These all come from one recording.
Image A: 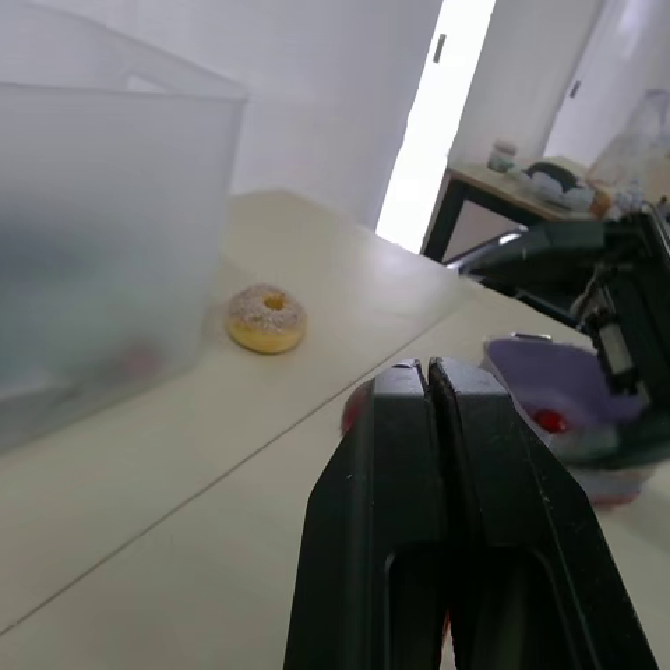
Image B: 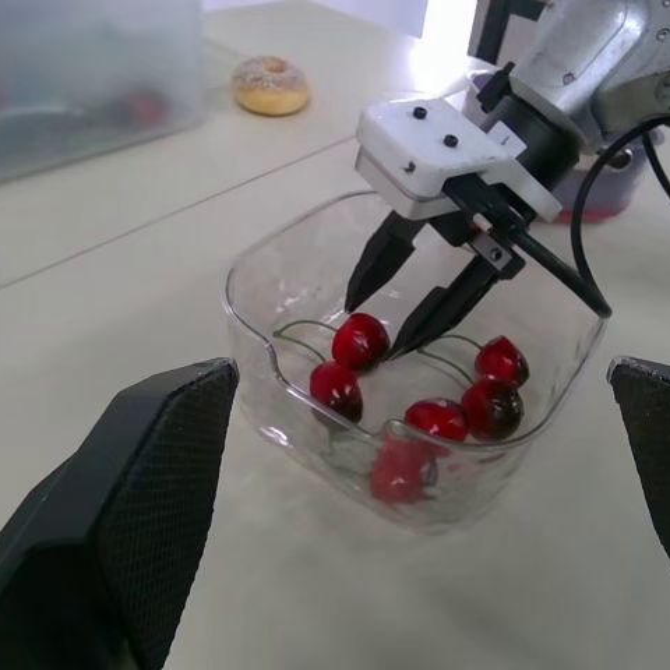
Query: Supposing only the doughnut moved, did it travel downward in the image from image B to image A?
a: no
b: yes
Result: b
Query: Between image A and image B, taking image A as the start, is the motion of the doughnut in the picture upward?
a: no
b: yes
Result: b
